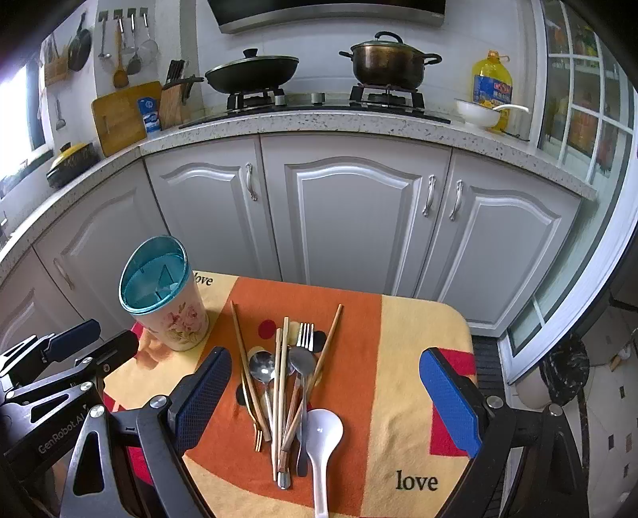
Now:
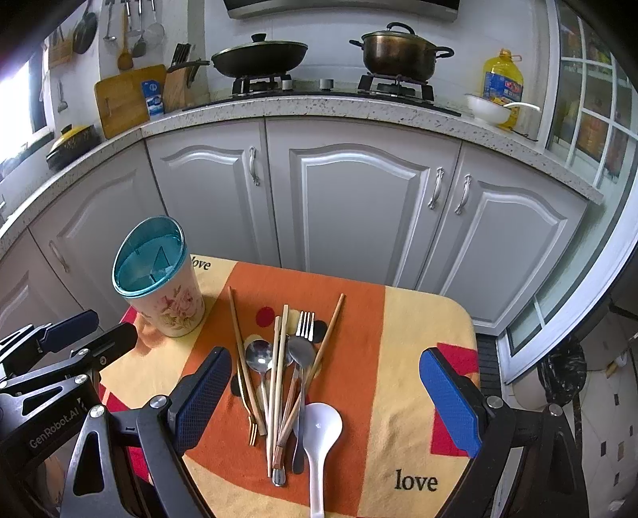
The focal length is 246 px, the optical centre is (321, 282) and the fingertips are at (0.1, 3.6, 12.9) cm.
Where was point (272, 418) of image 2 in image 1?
[276, 425]
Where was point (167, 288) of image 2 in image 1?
[172, 305]
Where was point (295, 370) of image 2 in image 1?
[297, 378]
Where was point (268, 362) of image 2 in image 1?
[271, 371]
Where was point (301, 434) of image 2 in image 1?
[304, 438]
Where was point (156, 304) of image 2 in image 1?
[162, 320]
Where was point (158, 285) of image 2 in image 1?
[163, 302]
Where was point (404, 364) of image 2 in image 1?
[402, 369]
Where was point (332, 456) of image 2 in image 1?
[334, 459]
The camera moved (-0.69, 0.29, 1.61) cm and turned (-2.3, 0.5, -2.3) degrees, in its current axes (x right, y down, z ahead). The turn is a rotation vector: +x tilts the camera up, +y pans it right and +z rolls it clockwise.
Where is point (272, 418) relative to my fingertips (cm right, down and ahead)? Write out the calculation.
Match in image 1: (276, 425)
Lens distortion: too large to triangulate
Estimated depth ≈ 24.9 cm
Right of the camera ≈ -5.6 cm
Down from the camera ≈ 15.7 cm
Offset = (right, down, depth) - fingertips = (-5.6, 15.7, 24.9) - (0.1, 3.6, 12.9) = (-5.7, 12.1, 12.0) cm
Between the fingers? no
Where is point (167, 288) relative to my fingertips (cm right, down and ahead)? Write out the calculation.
Match in image 1: (172, 305)
Lens distortion: too large to triangulate
Estimated depth ≈ 25.5 cm
Right of the camera ≈ -18.5 cm
Down from the camera ≈ 0.7 cm
Offset = (right, down, depth) - fingertips = (-18.5, 0.7, 25.5) - (0.1, 3.6, 12.9) = (-18.6, -2.9, 12.6) cm
Between the fingers? no
